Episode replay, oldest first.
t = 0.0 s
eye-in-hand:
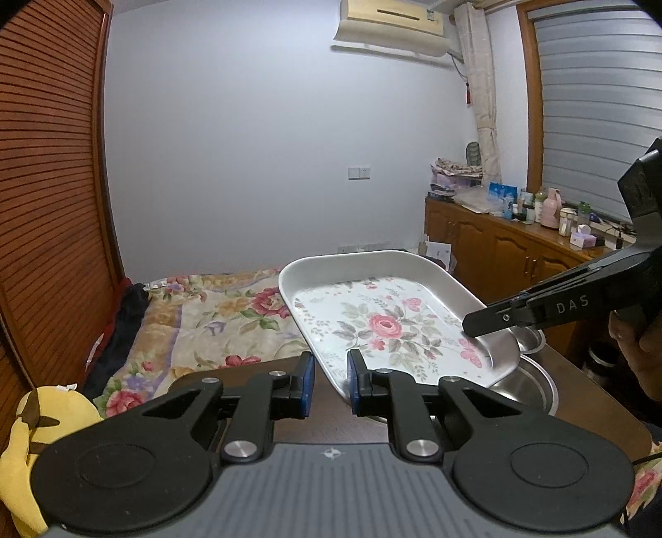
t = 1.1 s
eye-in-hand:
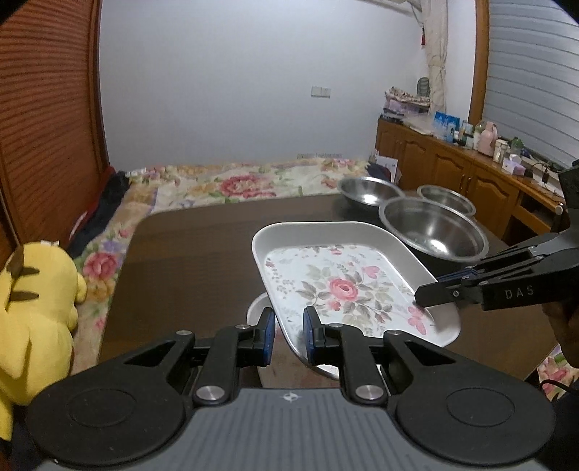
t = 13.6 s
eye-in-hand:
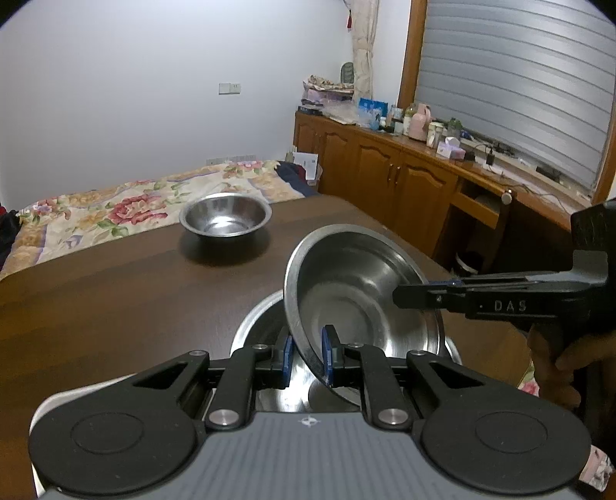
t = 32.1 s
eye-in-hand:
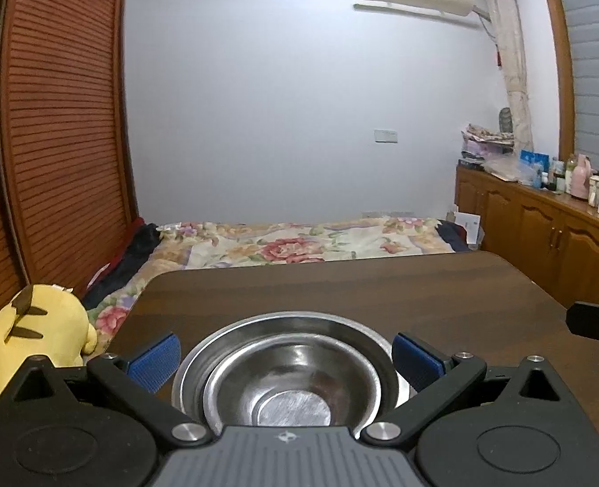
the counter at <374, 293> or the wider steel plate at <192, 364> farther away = counter
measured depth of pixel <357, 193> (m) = 2.3
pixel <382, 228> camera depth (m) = 1.5
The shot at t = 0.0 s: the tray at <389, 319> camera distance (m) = 0.2
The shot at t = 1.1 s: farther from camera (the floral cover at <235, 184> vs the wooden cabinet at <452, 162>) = wooden cabinet
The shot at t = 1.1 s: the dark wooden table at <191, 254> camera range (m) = 0.4
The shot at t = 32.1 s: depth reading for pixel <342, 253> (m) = 1.3
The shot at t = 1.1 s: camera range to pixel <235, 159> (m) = 2.1
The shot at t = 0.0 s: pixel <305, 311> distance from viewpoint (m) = 0.2
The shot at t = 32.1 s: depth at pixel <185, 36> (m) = 1.8
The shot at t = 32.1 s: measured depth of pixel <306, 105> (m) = 2.1
